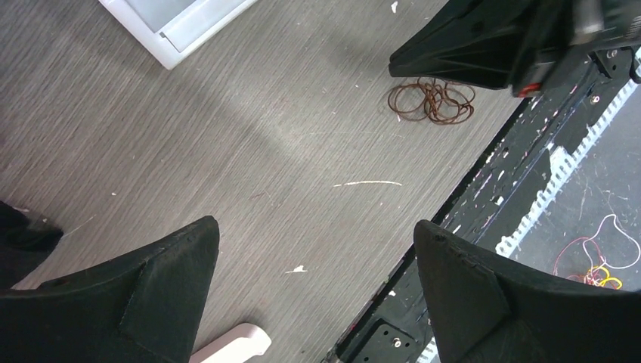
the surface at (319, 43) further from lens than the surface at (82, 313)
Write 1 for yes and 0 for no. 1
What distance separates the surface at (329, 321) from the camera? Tell me briefly. About 37.8 cm from the camera.
Find the depth of the surface at (236, 229). Answer in a sentence. The camera is 32.0 cm from the surface at (236, 229).
How do the surface at (205, 82) and the surface at (481, 154) compare, which is closer to the camera? Answer in a sentence. The surface at (205, 82) is nearer.
